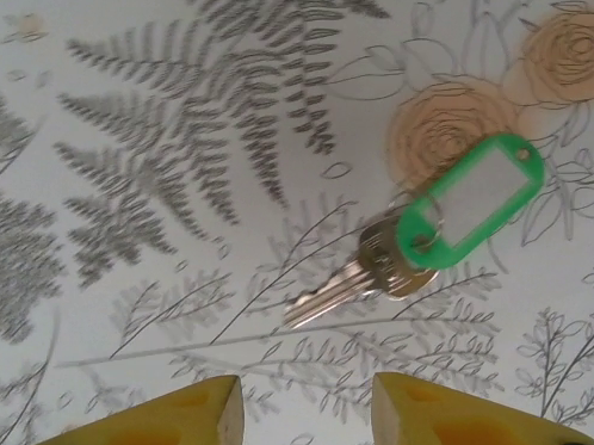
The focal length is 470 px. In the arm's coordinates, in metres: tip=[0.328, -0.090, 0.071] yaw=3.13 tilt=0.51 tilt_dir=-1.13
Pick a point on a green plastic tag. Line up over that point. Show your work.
Green plastic tag: at (497, 178)
Where the gripper would land: (348, 329)
Error right in the image ~ 0.045 m
Error up in the image ~ 0.047 m
Image right, in the arm's axes = (cos(yaw), sin(yaw)) = (cos(3.13), sin(3.13)) = (-1.000, 0.012)
Image up, in the arm's axes = (-sin(yaw), cos(yaw)) = (-0.012, -1.000)
Move = error right * image right + error up * image up = 0.045 * (-1.000, 0.012) + 0.047 * (-0.012, -1.000) = (-0.046, -0.046) m
Goal = tip + move = (0.328, -0.090) + (-0.046, -0.046) = (0.282, -0.136) m
Length of the move = sqrt((-0.046)**2 + (-0.046)**2) = 0.065 m
Lined up before the move (within 0.02 m)? 0.065 >= 0.02, so no
